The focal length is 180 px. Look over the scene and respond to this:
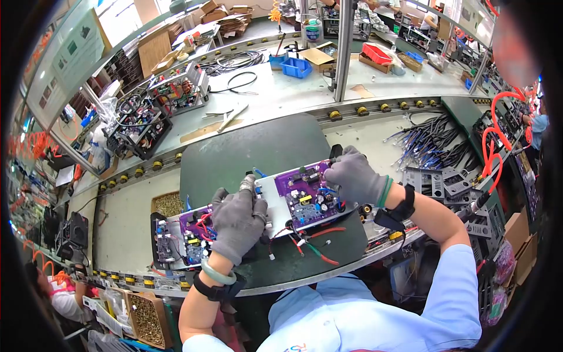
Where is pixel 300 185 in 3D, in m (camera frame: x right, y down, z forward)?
(0.050, 0.032, 0.415)

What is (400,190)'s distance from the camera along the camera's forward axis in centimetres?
27.0

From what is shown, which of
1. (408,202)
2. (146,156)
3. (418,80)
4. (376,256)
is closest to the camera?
(408,202)

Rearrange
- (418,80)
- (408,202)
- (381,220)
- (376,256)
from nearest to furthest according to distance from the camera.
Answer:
(408,202)
(381,220)
(376,256)
(418,80)

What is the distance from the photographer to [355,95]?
0.751 meters

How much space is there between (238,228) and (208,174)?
1.366 ft

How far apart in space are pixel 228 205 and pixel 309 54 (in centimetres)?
96.1

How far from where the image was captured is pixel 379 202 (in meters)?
0.283

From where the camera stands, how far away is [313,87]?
812mm

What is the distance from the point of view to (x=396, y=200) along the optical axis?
0.878ft

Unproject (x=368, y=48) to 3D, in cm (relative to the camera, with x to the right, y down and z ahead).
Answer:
(57.2, -78.9, 84.8)

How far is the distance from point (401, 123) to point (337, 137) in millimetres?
393

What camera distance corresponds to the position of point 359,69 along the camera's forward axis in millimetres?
867

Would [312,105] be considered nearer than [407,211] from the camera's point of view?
No

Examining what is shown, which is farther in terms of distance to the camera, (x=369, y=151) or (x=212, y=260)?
(x=369, y=151)

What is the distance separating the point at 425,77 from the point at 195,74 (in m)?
1.487

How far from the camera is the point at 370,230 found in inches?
21.17

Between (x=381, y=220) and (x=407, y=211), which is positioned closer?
(x=407, y=211)

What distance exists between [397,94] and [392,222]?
2.649ft

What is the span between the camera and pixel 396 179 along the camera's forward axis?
2.008ft

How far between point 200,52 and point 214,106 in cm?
107.8

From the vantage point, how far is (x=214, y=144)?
27.84 inches

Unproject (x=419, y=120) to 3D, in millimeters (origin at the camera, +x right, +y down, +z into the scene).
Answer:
(757, -275, 722)
